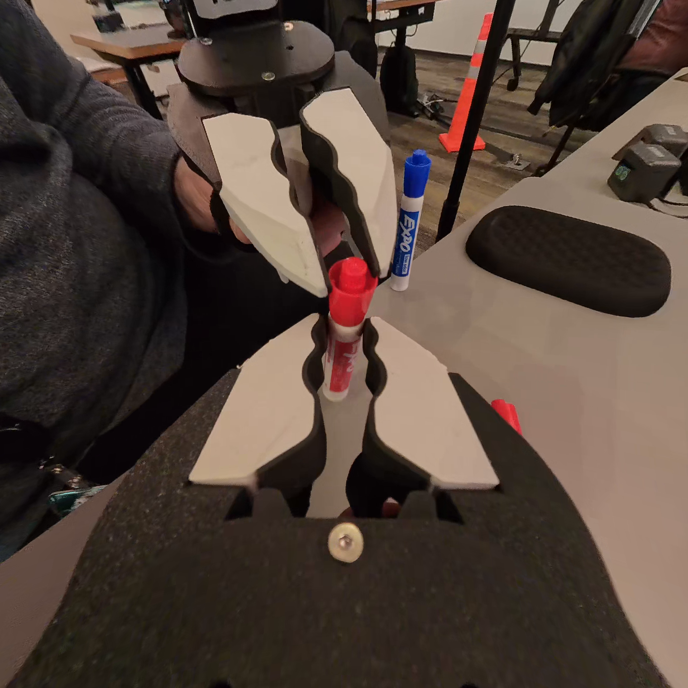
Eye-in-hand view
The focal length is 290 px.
Which one is closer up, the point at column 496, row 19 or the point at column 167, row 3?
That's the point at column 496, row 19.

So is the point at column 350, row 113 further from the camera than 5.1 cm, would you say?
yes

Give the depth of the point at column 389, row 194 relative to the camera.
Approximately 11.0 cm.

camera to the point at column 549, row 332 distance pls
25.5 cm, roughly.

Find the depth of the point at column 32, row 585.
It's 15.8 cm away.

Let me know whether the point at column 344, row 361 is farther from the camera than 10 cm.
yes

